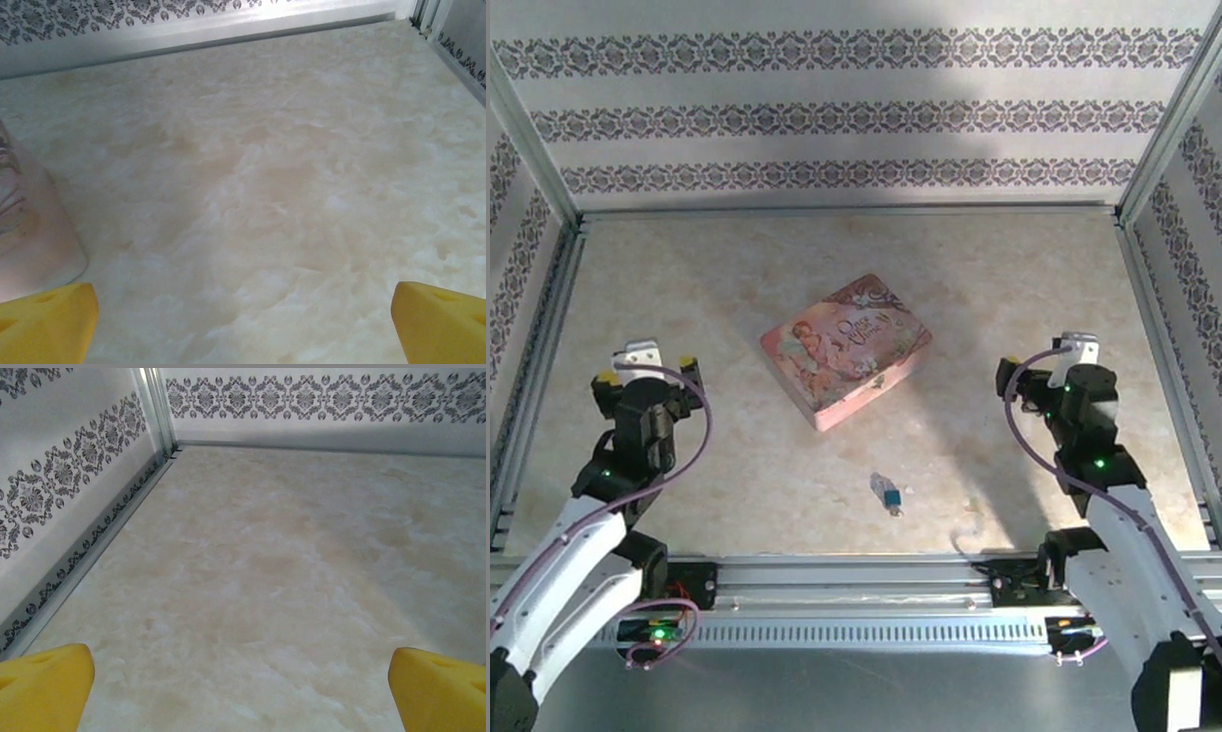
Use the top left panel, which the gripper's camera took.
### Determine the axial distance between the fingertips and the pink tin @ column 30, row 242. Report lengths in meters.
I'd say 0.104 meters.

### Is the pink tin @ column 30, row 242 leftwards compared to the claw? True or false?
True.

